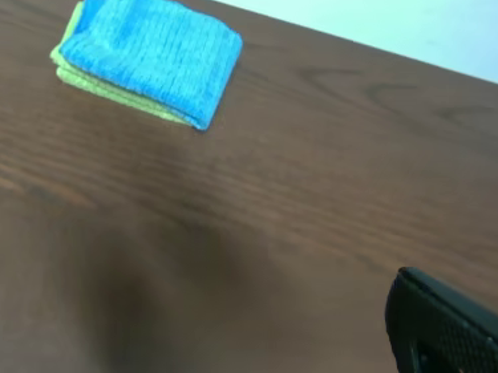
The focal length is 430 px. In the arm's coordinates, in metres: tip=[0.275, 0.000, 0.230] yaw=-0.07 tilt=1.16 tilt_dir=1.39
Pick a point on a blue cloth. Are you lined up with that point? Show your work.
Blue cloth: at (149, 45)
Going straight down, the gripper lands: below the picture
Error right in the picture ≈ 0.008 m
Error up in the picture ≈ 0.303 m
Picture right, in the arm's axes = (cos(yaw), sin(yaw)) = (cos(-0.07), sin(-0.07)) = (0.998, -0.070)
Picture up, in the arm's axes = (-sin(yaw), cos(yaw)) = (0.070, 0.998)
Move = error right * picture right + error up * picture up = 0.008 * (0.998, -0.070) + 0.303 * (0.070, 0.998) = (0.029, 0.302) m
Target = tip + move = (0.275, 0.000) + (0.029, 0.302) = (0.304, 0.302) m
Distance to move = sqrt(0.029^2 + 0.302^2) = 0.303 m
Lined up (within 0.02 m)? 0.303 >= 0.02, so no
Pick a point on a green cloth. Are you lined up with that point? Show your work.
Green cloth: at (79, 78)
Going straight down, the gripper lands: below the picture
Error right in the picture ≈ -0.054 m
Error up in the picture ≈ 0.280 m
Picture right, in the arm's axes = (cos(yaw), sin(yaw)) = (cos(-0.07), sin(-0.07)) = (0.998, -0.070)
Picture up, in the arm's axes = (-sin(yaw), cos(yaw)) = (0.070, 0.998)
Move = error right * picture right + error up * picture up = -0.054 * (0.998, -0.070) + 0.280 * (0.070, 0.998) = (-0.034, 0.283) m
Target = tip + move = (0.275, 0.000) + (-0.034, 0.283) = (0.241, 0.283) m
Distance to move = sqrt((-0.034)^2 + 0.283^2) = 0.285 m
Lined up (within 0.02 m)? 0.285 >= 0.02, so no
